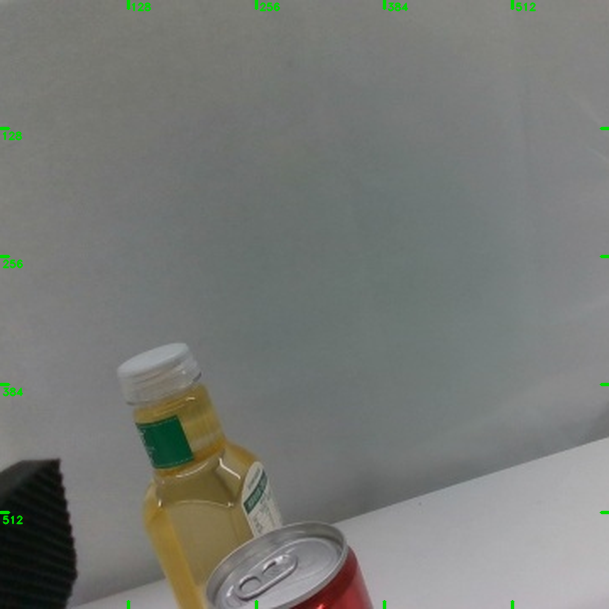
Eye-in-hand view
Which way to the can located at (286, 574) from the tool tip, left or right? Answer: left
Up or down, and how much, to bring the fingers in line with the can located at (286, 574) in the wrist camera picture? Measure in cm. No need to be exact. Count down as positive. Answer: 11
